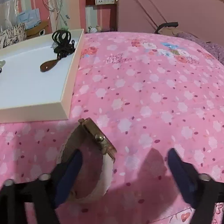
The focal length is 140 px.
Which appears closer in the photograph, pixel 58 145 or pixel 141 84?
pixel 58 145

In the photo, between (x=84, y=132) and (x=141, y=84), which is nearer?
(x=84, y=132)

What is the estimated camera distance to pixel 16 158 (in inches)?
5.06

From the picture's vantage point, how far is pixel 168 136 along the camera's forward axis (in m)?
0.142

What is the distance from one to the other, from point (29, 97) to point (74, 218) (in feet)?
0.591

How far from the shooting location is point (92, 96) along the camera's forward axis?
185mm

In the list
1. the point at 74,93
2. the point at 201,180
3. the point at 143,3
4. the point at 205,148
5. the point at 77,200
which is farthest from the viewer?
the point at 143,3

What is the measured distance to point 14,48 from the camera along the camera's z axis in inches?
11.06

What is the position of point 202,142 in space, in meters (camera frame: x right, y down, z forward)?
(0.107, 0.036, 0.134)

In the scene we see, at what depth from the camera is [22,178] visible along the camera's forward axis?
0.376 feet

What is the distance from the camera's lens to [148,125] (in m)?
0.152

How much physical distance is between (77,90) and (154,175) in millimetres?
150

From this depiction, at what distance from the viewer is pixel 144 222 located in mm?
89

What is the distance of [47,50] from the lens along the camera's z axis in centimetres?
28.8

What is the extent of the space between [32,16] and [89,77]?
1021 millimetres

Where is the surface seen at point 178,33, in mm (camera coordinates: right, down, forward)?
(445, -545, 753)

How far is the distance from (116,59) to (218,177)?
0.785 ft
